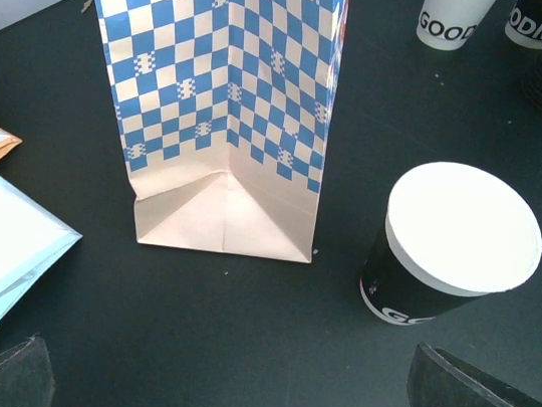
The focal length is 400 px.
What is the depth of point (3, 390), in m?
0.08
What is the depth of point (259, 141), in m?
0.26
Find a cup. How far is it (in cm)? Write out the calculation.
Pixel: (459, 240)
Endpoints: (415, 167), (466, 303)
Size in the image = √((466 − 415)² + (303 − 167)²) = 145 px
Real size ≈ 8.7 cm
Depth = focal length × real size ÷ size in the image = 400 × 8.7 ÷ 145 = 24.0 cm
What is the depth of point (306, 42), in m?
0.18
